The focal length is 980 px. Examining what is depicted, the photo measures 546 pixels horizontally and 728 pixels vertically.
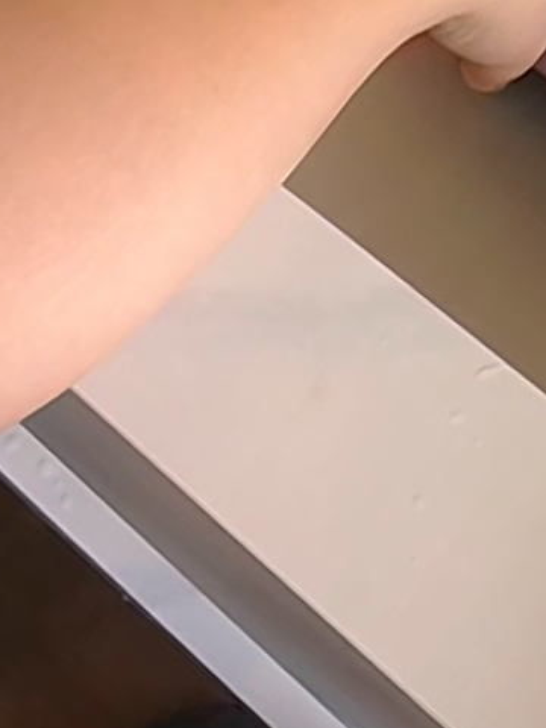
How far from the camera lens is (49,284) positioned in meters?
0.222

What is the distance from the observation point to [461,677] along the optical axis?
274mm

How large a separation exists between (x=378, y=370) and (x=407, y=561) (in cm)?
5.3

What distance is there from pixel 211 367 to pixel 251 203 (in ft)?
0.156

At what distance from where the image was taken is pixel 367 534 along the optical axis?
27.8cm

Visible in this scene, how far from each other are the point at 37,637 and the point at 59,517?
400mm

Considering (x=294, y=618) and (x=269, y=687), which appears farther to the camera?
(x=269, y=687)

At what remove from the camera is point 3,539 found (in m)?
0.992

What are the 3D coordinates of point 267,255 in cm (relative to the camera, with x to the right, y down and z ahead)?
(-0.2, -3.2, 28.3)

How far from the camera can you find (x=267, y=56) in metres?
0.246

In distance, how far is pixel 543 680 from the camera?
0.279 meters

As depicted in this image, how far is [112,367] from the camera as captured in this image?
267 millimetres

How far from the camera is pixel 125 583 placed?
2.168ft

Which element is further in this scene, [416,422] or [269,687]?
[269,687]

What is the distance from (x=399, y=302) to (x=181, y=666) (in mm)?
808

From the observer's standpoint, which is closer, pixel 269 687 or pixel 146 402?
pixel 146 402

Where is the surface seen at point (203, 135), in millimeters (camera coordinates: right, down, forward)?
(-17, -56, 236)

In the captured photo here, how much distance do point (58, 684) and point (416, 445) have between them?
2.710 feet

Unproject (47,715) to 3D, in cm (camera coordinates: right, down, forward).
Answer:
(-23.1, 35.5, 100.2)

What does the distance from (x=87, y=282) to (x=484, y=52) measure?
18.3 cm

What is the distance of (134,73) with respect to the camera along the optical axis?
225mm
